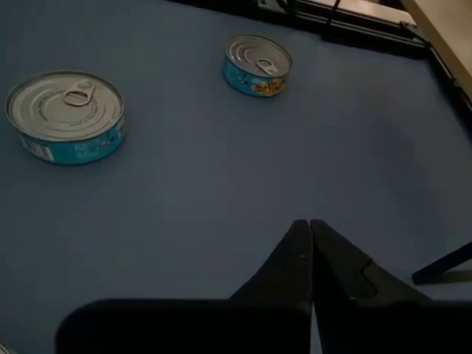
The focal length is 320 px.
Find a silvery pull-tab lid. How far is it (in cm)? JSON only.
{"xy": [78, 94], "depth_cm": 28.0}
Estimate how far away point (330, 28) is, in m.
0.53
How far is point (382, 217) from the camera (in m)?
0.34
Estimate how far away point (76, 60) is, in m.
0.35
